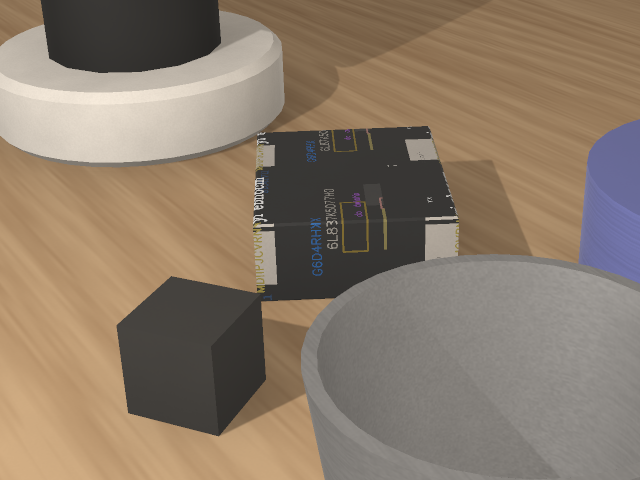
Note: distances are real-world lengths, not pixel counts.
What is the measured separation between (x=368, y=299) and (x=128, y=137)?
27.8 centimetres

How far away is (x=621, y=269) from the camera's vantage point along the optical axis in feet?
1.126

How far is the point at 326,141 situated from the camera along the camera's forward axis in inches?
17.15

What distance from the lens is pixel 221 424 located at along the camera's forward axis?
320mm

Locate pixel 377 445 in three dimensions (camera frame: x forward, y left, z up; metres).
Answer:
(0.183, -0.009, -0.034)

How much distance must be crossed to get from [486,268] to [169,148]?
276 millimetres

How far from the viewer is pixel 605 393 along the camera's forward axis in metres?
0.235

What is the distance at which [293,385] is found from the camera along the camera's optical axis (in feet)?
1.120

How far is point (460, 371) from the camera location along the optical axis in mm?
245

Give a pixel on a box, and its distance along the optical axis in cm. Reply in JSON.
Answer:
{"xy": [347, 208], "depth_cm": 38.2}

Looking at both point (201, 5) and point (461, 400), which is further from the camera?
point (201, 5)

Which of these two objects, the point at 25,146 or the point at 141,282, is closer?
the point at 141,282

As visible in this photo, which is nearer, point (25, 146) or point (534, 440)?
point (534, 440)

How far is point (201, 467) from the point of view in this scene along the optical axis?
0.308m

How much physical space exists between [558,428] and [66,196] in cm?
28.1

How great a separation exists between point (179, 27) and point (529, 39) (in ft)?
0.759

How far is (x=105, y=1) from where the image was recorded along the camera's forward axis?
487mm

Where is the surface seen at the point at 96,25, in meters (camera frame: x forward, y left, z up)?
(0.492, 0.099, 0.095)
